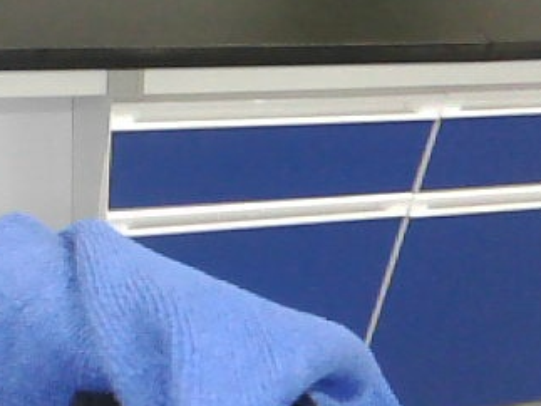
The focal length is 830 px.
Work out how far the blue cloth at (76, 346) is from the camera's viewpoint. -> Roughly 11.8cm
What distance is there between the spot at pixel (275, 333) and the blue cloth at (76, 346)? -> Roughly 3.0cm
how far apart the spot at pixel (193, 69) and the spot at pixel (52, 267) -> Roughly 74.1cm
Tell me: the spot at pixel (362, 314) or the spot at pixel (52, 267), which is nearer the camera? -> The spot at pixel (52, 267)
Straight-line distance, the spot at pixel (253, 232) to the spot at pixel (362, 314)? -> Roughly 24.7cm
